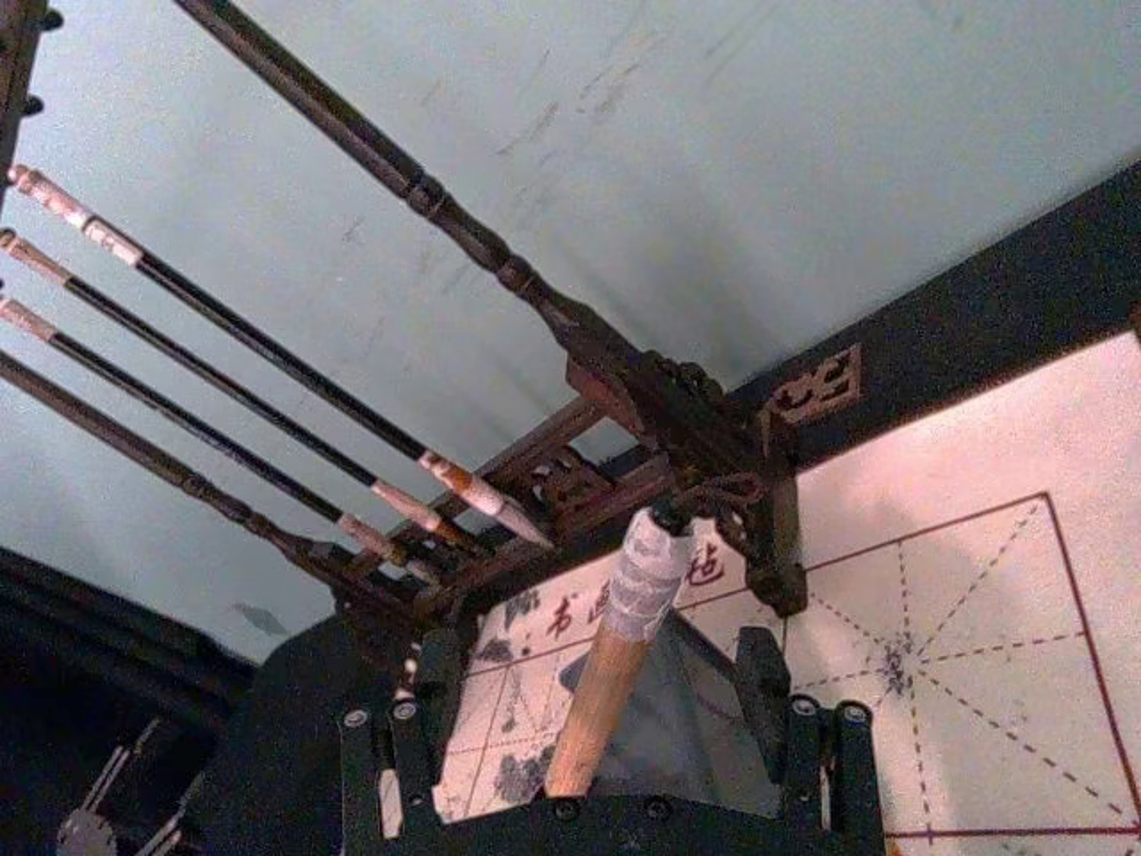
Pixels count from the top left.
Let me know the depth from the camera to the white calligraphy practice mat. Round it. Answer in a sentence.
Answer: The white calligraphy practice mat is at a depth of 23 centimetres.
